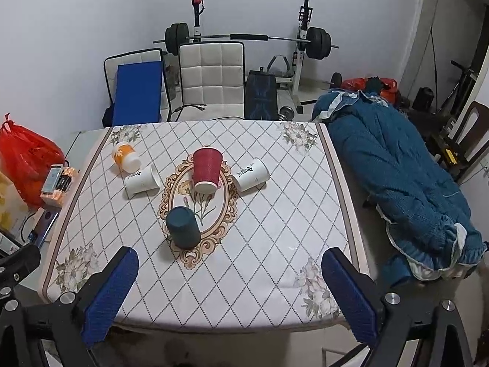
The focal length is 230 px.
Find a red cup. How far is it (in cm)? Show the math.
Location: (207, 158)
Edge pixels: (206, 194), (208, 147)
Size in pixels = √((208 − 206)² + (194 − 147)²) = 47 px
True size ≈ 13.2 cm
Distance = focal length × true size ÷ size in pixels = 230 × 13.2 ÷ 47 = 64.6 cm
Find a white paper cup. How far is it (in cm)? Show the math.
Location: (252, 175)
Edge pixels: (234, 184), (266, 167)
Size in pixels = √((266 − 234)² + (184 − 167)²) = 36 px
True size ≈ 10.0 cm
Distance = focal length × true size ÷ size in pixels = 230 × 10.0 ÷ 36 = 63.9 cm
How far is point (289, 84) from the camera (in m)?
2.39
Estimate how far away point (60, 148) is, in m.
0.82
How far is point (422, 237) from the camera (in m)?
0.82
